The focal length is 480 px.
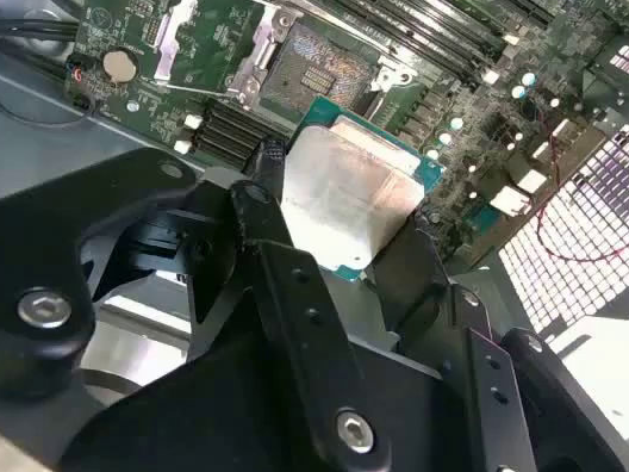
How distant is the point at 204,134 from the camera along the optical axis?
0.315 metres

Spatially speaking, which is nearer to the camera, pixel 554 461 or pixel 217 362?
pixel 217 362

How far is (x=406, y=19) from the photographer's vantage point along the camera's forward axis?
0.273m

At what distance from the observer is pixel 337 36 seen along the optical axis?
0.910 feet

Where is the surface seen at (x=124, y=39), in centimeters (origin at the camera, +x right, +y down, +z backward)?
(-11.6, -12.0, -28.3)

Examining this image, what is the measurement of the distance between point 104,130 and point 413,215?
0.792ft

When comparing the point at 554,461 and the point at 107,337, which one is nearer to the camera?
the point at 554,461

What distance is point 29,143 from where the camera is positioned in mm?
261

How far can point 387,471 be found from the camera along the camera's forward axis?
0.204ft

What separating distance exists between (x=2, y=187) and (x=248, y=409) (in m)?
0.220

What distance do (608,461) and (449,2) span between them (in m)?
0.250

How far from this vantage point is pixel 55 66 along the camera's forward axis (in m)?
0.307

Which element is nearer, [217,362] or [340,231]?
[217,362]

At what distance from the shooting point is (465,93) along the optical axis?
301mm

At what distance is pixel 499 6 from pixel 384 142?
7.06 inches

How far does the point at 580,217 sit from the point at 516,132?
0.232 feet

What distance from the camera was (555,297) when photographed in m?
0.271

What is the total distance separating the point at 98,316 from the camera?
0.213 meters

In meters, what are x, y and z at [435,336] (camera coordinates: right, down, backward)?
(0.027, 0.023, -0.108)

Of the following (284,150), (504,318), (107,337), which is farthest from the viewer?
(107,337)

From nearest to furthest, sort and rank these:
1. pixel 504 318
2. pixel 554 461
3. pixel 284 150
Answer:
pixel 554 461 → pixel 284 150 → pixel 504 318

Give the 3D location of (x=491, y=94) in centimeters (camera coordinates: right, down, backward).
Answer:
(11.3, -9.0, -30.1)

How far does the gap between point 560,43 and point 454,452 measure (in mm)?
285
